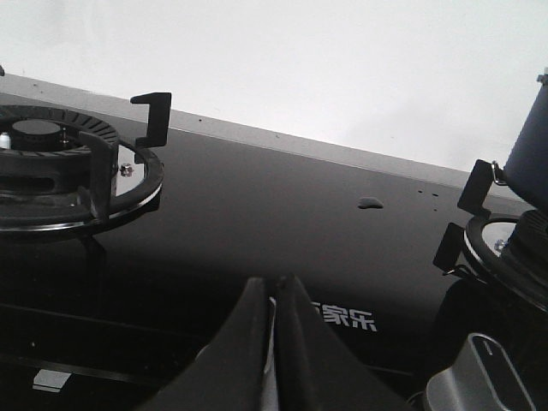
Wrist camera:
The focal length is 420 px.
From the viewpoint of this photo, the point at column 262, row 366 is 8 cm away.
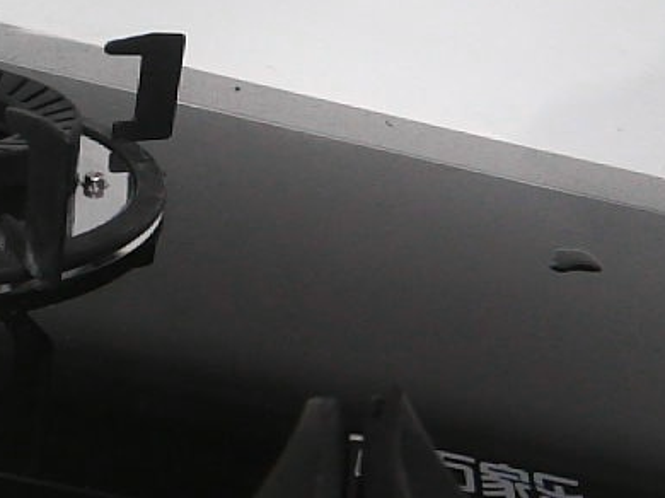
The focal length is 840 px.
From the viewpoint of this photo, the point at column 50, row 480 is 21 cm away.
